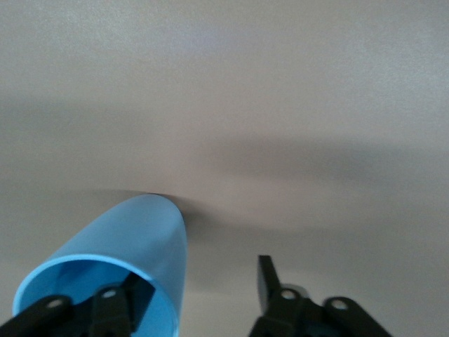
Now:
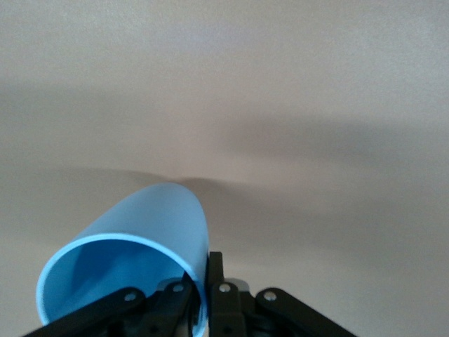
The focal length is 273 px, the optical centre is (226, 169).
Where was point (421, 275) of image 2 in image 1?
[424, 298]
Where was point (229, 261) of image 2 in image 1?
[215, 280]
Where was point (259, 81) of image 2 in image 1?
[250, 83]
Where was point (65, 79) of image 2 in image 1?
[41, 77]
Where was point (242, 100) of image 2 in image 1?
[231, 104]
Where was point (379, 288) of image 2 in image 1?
[379, 312]
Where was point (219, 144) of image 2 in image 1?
[206, 151]
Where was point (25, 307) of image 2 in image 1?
out of view
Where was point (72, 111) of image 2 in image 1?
[47, 112]
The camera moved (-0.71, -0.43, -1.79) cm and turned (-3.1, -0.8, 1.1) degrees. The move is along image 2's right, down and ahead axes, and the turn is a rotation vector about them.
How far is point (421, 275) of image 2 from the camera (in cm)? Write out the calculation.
Match in image 1: (424, 298)
Lens distortion: small
Without the rotation = (424, 298) rotated by (3.1, 0.8, -1.1) degrees = (427, 278)
Parallax in x = 427 − 421 = 6 px, too small to triangulate
Depth by eye ≈ 27.2 cm
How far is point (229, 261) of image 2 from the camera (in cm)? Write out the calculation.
Match in image 1: (215, 280)
Lens distortion: small
Without the rotation = (215, 280) rotated by (3.1, 0.8, -1.1) degrees = (221, 263)
Parallax in x = 221 − 229 = -8 px, too small to triangulate
Depth by eye ≈ 26.9 cm
